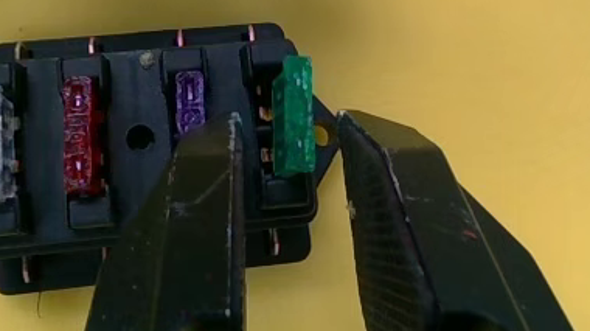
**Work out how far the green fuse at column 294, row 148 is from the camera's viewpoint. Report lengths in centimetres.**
10.3 centimetres

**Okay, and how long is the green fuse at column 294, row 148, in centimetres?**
2.1 centimetres

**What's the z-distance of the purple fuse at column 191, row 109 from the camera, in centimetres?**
10.7 centimetres

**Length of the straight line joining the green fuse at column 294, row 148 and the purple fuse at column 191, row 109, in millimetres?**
19 millimetres

